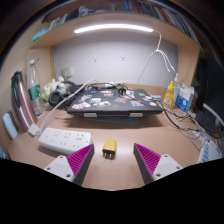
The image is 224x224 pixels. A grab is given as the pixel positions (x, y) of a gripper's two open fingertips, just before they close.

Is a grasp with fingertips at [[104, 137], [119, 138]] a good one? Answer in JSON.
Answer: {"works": false, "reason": "misses"}

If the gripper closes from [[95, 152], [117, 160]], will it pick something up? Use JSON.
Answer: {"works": false, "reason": "slips"}

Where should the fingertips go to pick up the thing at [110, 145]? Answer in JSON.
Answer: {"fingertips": [[101, 146], [120, 152]]}

